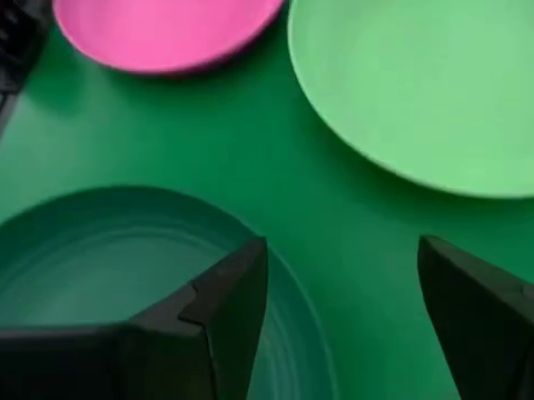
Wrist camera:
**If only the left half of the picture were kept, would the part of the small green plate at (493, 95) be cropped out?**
yes

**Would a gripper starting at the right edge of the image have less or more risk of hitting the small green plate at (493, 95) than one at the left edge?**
more

